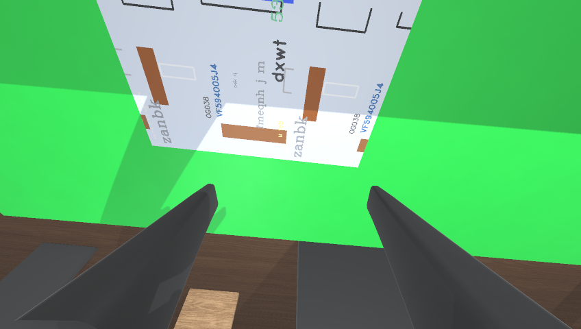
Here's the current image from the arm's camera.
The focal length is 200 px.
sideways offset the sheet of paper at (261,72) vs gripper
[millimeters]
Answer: Should be 35 millimeters left.
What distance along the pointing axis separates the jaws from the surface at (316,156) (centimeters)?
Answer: Still 16.7 centimeters.
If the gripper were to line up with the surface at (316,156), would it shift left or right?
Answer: The surface at (316,156)? right.
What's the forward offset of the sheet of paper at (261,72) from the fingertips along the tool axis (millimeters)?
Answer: 152 millimeters along the approach axis.
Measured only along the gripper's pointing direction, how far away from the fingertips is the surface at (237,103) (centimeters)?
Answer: 15.9 centimeters forward.
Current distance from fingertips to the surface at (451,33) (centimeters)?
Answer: Around 22.2 centimeters, I'd say.
